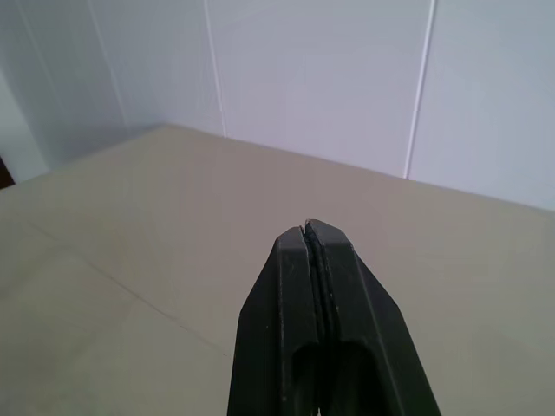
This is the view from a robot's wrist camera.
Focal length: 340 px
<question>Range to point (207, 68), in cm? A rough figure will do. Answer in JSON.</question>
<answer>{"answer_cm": 66}</answer>
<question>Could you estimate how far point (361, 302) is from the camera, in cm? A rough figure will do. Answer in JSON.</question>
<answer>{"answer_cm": 6}</answer>
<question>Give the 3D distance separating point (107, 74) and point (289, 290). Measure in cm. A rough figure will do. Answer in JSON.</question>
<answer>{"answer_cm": 94}</answer>
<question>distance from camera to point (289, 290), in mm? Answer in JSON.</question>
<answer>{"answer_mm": 66}</answer>
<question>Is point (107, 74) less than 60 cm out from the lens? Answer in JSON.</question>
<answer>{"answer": false}</answer>
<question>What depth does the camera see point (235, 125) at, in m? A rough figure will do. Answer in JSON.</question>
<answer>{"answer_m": 0.70}</answer>
